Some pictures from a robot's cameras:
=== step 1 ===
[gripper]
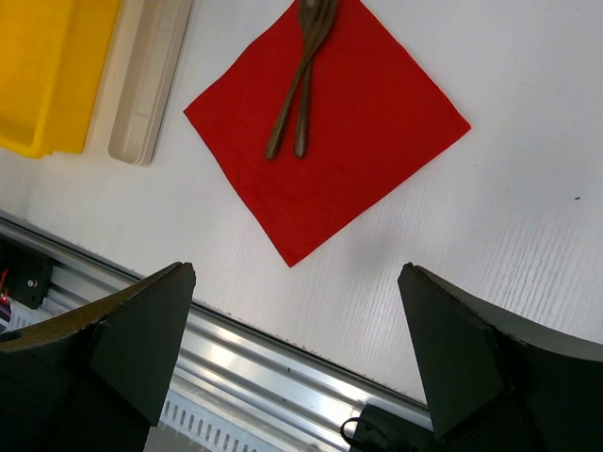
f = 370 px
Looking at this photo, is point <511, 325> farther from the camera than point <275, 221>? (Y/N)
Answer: N
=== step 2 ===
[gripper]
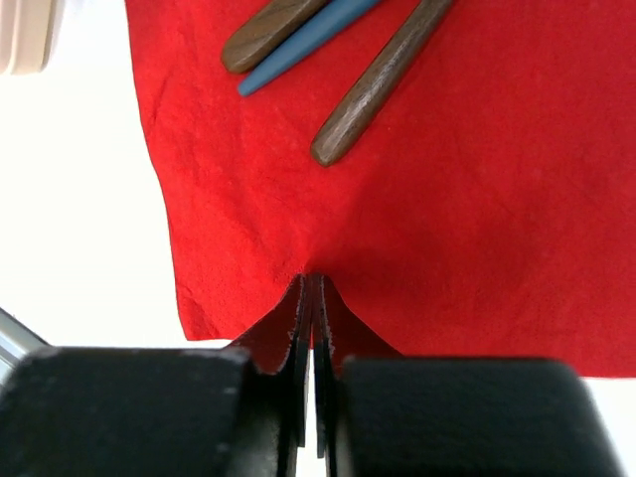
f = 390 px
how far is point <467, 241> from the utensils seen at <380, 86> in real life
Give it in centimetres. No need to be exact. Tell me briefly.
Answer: About 6cm.
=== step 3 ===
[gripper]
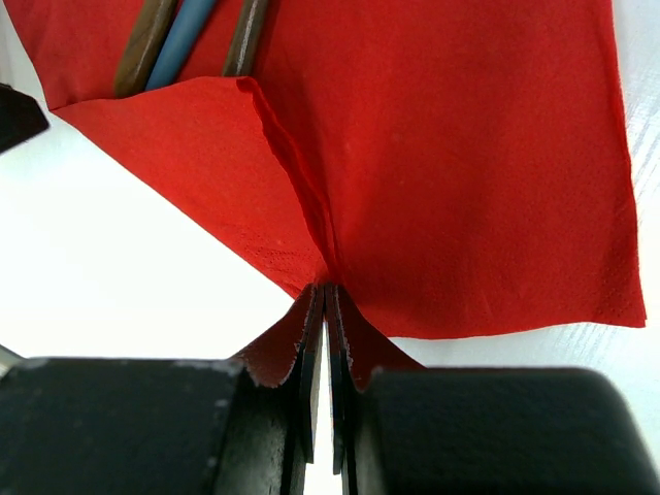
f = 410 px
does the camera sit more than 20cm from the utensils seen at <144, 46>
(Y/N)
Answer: N
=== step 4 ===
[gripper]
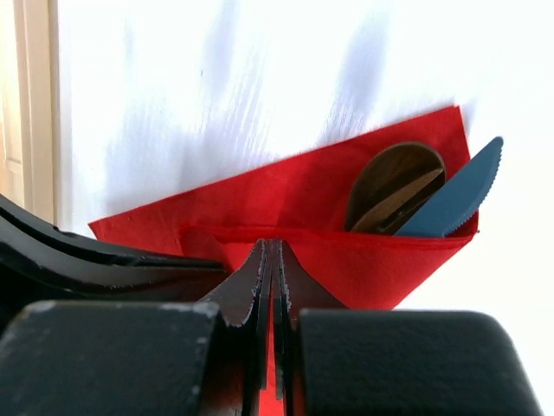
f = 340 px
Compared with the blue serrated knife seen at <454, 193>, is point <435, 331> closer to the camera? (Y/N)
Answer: Y
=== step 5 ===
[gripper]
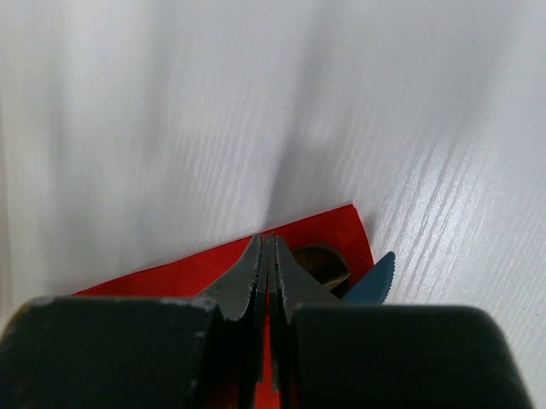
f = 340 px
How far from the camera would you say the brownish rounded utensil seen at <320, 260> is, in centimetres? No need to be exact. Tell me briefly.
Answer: Estimated at 15cm.
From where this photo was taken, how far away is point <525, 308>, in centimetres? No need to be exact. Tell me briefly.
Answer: Estimated at 15cm.
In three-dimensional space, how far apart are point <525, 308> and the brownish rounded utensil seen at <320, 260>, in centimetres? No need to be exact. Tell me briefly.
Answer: approx 9cm
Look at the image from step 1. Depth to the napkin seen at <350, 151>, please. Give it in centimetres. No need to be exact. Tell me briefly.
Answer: Its depth is about 33cm.
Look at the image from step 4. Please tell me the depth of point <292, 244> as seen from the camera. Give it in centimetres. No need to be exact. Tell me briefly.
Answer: Maybe 16cm.
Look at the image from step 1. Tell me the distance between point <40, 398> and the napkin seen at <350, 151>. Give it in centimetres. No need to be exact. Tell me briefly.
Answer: Best guess: 29cm.
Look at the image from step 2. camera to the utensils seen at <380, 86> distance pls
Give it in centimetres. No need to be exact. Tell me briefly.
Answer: About 12cm from the camera.
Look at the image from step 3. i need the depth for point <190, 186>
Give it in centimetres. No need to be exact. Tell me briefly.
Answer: I'd estimate 16cm.
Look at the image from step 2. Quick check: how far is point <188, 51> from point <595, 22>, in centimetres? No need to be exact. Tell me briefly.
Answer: About 13cm, straight-line.
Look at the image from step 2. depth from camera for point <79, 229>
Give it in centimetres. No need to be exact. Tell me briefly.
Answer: 19cm, roughly.
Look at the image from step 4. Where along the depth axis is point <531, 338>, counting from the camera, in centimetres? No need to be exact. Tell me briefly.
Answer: I'd estimate 15cm.
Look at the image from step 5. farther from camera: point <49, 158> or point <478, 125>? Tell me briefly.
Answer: Point <49, 158> is more distant.
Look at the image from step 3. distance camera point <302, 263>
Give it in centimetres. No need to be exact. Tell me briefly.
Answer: Close to 15cm.
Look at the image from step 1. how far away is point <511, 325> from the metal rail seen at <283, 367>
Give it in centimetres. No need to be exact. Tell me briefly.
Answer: Close to 30cm.
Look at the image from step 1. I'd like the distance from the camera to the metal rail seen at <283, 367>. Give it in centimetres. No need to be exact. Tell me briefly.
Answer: It's roughly 35cm from the lens.
